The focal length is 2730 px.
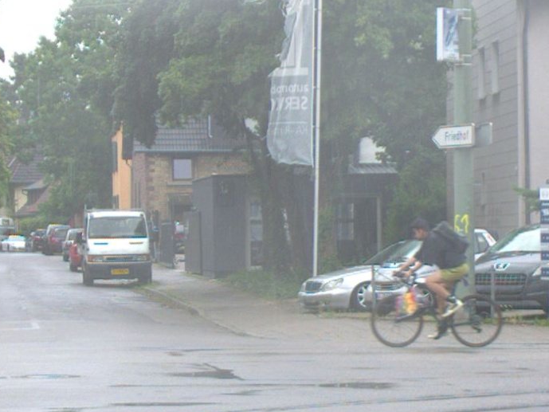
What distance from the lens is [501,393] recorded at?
2555 cm

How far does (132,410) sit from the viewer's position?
23.4m

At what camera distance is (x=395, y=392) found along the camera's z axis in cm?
2545

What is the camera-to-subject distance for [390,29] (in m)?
57.6

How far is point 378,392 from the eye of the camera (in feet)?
83.6

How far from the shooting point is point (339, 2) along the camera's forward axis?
55955mm

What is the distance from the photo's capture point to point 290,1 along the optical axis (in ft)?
191

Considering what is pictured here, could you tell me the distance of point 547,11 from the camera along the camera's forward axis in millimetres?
62354
